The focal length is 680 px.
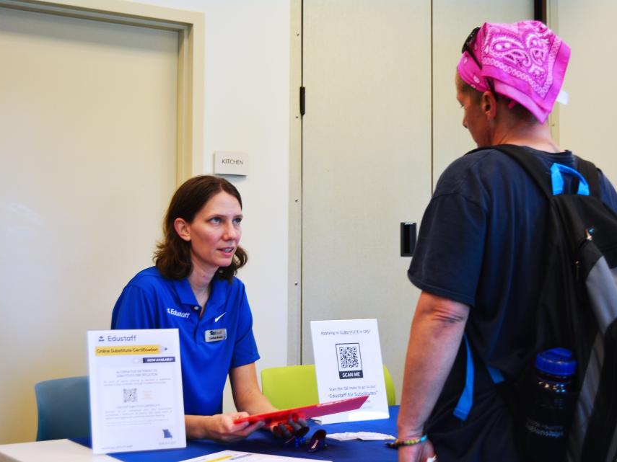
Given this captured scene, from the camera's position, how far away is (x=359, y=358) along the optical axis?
2.18 m

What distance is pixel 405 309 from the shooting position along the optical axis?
12.6ft

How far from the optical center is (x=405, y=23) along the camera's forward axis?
3923 millimetres

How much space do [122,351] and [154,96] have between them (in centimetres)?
197

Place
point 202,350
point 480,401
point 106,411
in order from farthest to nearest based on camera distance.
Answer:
point 202,350
point 106,411
point 480,401

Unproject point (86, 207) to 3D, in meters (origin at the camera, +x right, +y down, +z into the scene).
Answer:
(-1.06, -0.11, 3.24)

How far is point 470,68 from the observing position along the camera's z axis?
56.1 inches

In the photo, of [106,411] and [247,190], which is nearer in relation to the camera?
[106,411]

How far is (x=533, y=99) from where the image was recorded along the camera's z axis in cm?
136

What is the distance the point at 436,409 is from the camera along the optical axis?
1.32 metres

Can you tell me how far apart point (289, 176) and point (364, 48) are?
88 centimetres

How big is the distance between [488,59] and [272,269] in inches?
90.1

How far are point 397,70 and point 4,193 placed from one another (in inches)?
86.1

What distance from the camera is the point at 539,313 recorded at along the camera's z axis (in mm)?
1233

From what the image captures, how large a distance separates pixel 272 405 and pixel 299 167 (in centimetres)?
149

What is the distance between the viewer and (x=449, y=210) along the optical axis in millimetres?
1284

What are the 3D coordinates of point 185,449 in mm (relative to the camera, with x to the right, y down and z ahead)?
(-318, 568, 1762)

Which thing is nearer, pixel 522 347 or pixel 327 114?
pixel 522 347

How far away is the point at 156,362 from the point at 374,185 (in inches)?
89.8

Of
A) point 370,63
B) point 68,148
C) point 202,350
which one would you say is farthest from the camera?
point 370,63

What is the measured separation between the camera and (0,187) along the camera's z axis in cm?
309

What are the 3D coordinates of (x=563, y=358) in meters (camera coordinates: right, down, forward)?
(0.44, 0.22, 1.17)

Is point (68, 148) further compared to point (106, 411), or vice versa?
point (68, 148)
